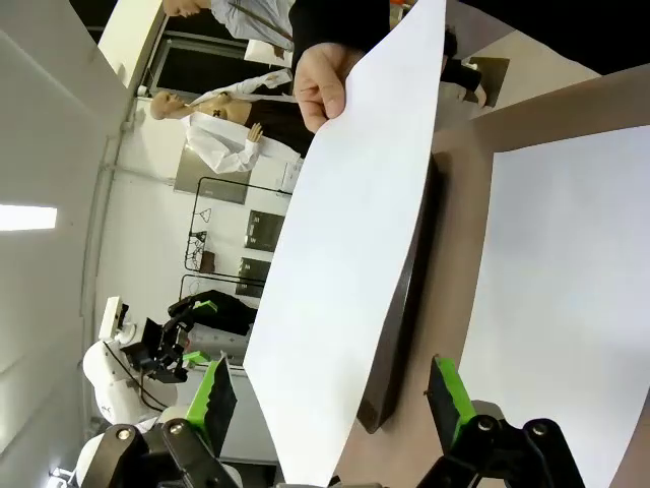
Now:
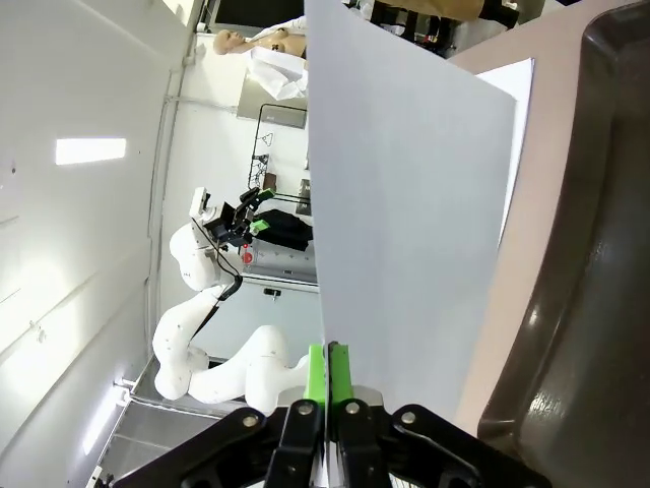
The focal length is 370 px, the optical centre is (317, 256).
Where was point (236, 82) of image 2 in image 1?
[174, 152]
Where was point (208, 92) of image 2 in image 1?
[146, 161]
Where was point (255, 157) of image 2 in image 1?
[192, 234]
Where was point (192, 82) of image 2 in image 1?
[129, 150]
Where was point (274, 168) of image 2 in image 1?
[212, 246]
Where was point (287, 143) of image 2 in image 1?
[226, 219]
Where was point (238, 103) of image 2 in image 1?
[175, 175]
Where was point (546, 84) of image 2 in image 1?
out of view
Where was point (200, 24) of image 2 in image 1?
[141, 88]
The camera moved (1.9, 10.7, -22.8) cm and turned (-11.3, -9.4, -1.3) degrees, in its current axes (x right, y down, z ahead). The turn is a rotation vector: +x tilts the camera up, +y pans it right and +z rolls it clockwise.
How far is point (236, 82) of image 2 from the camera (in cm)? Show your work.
Match in image 1: (174, 152)
Lens distortion: too large to triangulate
Depth ≈ 390.6 cm
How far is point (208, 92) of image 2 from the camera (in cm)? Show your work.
Match in image 1: (146, 161)
Lens distortion: too large to triangulate
Depth ≈ 391.4 cm
